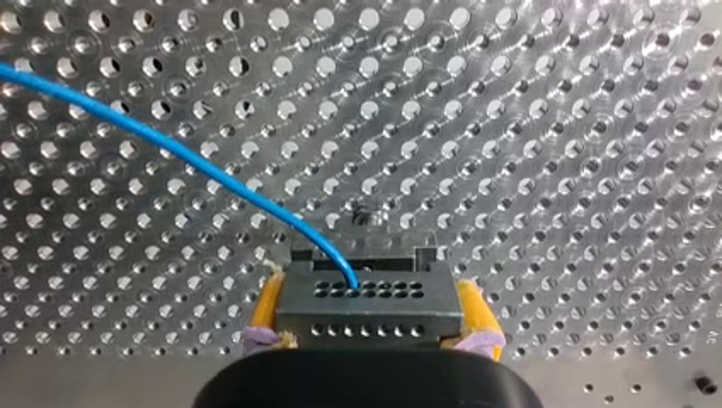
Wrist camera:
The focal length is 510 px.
the grey connector located at (366,294) depth from viewpoint	13.6 cm
sensor-to-point (680,41) distance	22.6 cm
depth to point (433,107)	24.1 cm
straight-line distance the grey connector located at (366,294) to point (566,29)	16.1 cm
distant one of point (343,107), point (148,291)	Point (148,291)
point (566,29) camera range	22.5 cm
depth at point (307,216)	26.9 cm
point (472,330) depth value	12.7 cm
